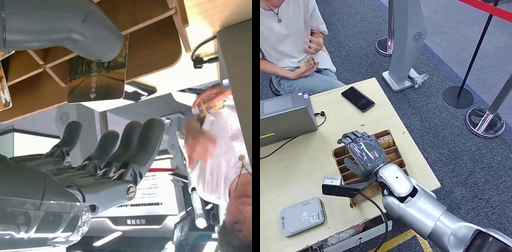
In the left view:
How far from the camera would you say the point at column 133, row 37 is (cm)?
~18.1cm
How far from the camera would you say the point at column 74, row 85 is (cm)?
~18.5cm
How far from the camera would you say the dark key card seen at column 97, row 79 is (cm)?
~17.6cm
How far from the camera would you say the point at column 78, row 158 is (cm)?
~135.0cm
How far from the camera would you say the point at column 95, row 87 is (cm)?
~17.6cm
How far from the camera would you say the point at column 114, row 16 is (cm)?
~15.5cm
